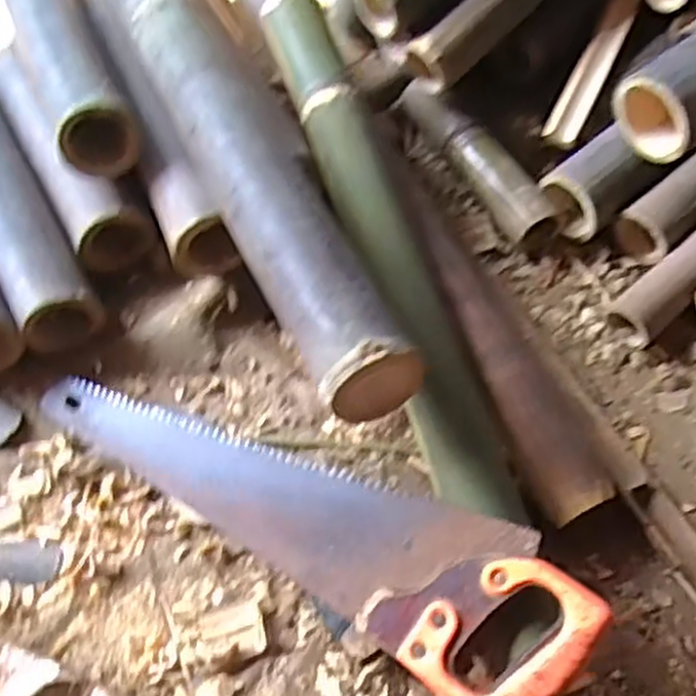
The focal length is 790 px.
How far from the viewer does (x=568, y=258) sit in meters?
0.772

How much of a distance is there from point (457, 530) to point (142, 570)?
0.850 ft

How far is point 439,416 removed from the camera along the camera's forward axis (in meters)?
0.610

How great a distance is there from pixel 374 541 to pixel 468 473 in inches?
3.57

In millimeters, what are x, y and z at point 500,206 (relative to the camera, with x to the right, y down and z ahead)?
(148, -135, 773)

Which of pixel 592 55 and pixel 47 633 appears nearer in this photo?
pixel 47 633

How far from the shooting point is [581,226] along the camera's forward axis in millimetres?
764

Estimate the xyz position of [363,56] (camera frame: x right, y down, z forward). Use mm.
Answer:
(18, -325, 916)

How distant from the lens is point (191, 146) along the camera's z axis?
26.67 inches

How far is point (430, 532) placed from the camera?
22.52 inches

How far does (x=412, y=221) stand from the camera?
0.688 metres

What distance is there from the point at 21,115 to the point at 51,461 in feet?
1.139

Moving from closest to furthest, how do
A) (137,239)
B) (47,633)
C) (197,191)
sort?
1. (47,633)
2. (197,191)
3. (137,239)

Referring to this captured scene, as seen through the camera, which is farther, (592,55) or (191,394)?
(592,55)

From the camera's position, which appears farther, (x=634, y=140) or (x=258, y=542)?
(x=634, y=140)

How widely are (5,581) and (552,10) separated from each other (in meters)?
0.757

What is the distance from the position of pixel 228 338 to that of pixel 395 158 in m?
0.224

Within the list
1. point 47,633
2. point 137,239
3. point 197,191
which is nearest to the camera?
point 47,633

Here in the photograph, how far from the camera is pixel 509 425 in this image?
0.631m

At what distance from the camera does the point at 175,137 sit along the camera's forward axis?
70.7 cm

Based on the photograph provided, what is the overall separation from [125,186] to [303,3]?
0.232 meters

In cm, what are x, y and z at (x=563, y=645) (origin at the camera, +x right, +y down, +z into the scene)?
(14.2, 19.6, 50.5)

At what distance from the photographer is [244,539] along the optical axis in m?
0.638
